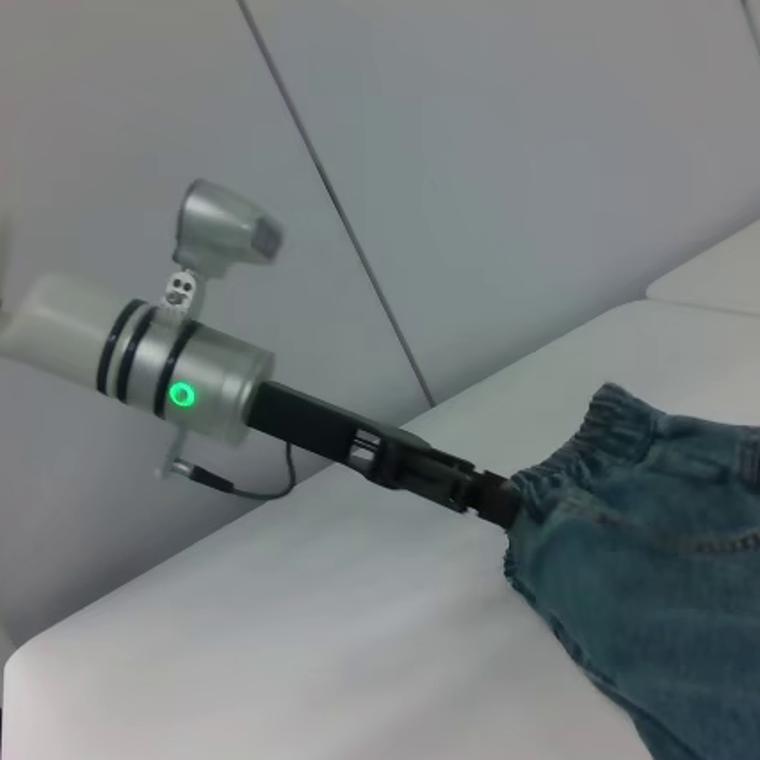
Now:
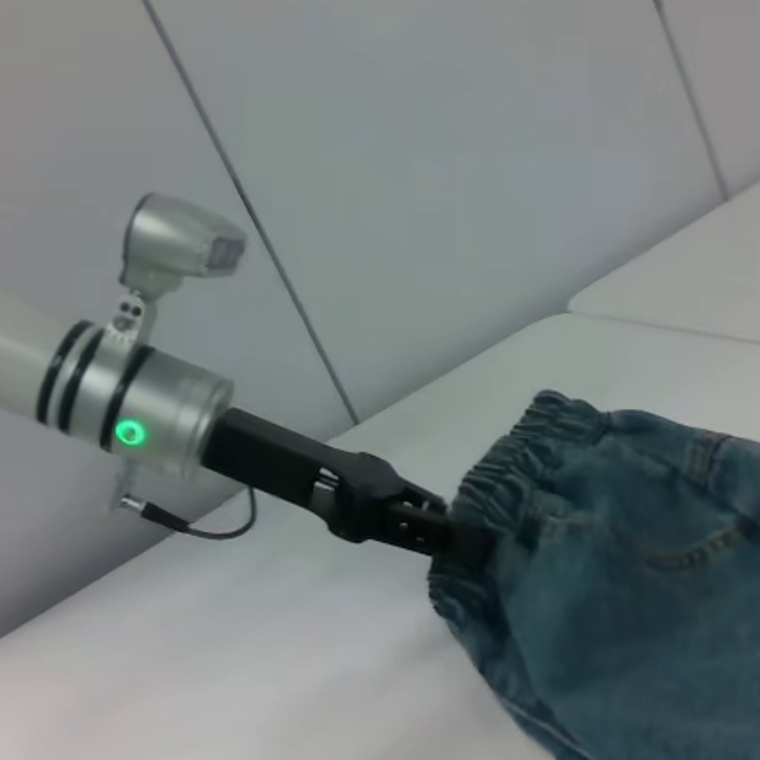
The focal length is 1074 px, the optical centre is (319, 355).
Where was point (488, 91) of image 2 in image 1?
[569, 81]
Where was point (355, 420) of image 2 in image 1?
[431, 403]
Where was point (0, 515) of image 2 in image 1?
[91, 486]
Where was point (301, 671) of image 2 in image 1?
[383, 639]
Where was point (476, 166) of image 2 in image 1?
[555, 155]
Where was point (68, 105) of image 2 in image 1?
[162, 95]
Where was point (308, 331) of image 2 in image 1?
[387, 316]
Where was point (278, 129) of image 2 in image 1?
[362, 118]
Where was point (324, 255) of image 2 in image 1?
[404, 241]
